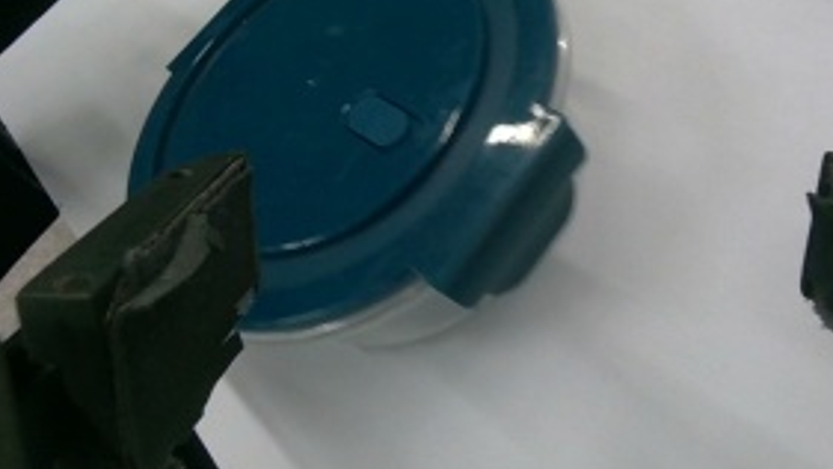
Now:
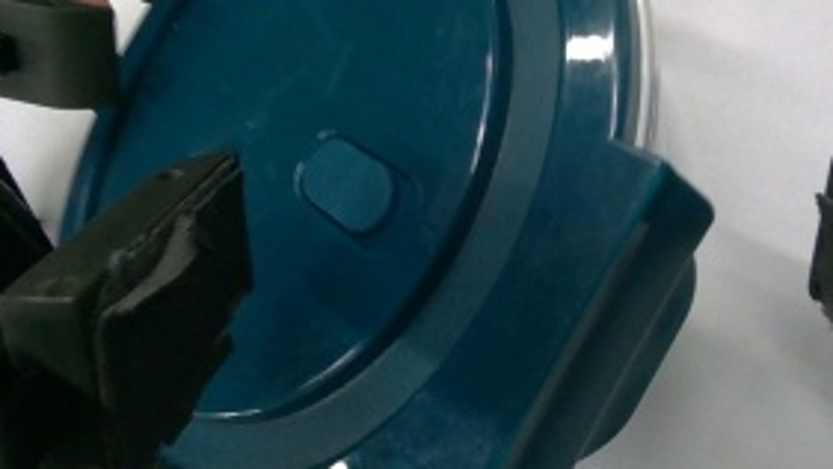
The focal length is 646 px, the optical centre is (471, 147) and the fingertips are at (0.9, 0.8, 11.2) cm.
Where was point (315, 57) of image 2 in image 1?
[363, 52]
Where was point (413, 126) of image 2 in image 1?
[424, 90]
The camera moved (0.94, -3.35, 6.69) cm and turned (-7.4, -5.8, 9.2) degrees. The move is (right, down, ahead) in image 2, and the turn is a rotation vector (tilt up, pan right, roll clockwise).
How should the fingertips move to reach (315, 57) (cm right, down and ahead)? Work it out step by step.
In image 1: (363, 52)
Lens distortion: small
Corrected for the turn = (363, 52) rotated by (7.4, 5.8, -9.2) degrees = (407, -20)
Disparity in x = 407 - 315 = 92 px
Pixels from centre = 407 - 471 = -64 px
Depth = (focal length * move right - pixels from centre * move ahead) / disparity = (646 * 0.94 - (-64) * 6.69) / 92 = (607.24 - (-428.16)) / 92 = 1035.4 / 92 = 11.3 cm
Right of the camera = (x - centre x) * depth / focal length = (315 - 471) * 11.3 / 646 = -2.7 cm
Down from the camera = (y - centre y) * depth / focal length = (57 - 147) * 11.3 / 646 = -1.6 cm
From the fingertips = (right, down, depth) - fingertips = (-2.7, -1.6, 11.3) - (0.9, 0.8, 11.2) = (-3.6, -2.4, 0.1) cm
Between the fingers? no
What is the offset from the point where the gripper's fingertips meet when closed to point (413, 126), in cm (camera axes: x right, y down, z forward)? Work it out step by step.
In image 1: (424, 90)
Lens distortion: small
Corrected for the turn = (424, 90) rotated by (7.4, 5.8, -9.2) degrees = (474, 8)
Disparity in y = 8 - 126 = -118 px
Pixels from centre = 8 - 147 = -139 px
Depth = (focal length * move down - pixels from centre * move ahead) / disparity = (646 * (-3.35) - (-139) * 6.69) / (-118) = (-2164.1 - (-929.91)) / (-118) = -1234.19 / (-118) = 10.5 cm
Right of the camera = (x - centre x) * depth / focal length = (413 - 471) * 10.5 / 646 = -0.9 cm
Down from the camera = (y - centre y) * depth / focal length = (126 - 147) * 10.5 / 646 = -0.3 cm
From the fingertips = (right, down, depth) - fingertips = (-0.9, -0.3, 10.5) - (0.9, 0.8, 11.2) = (-1.8, -1.1, -0.7) cm
Between the fingers? maybe
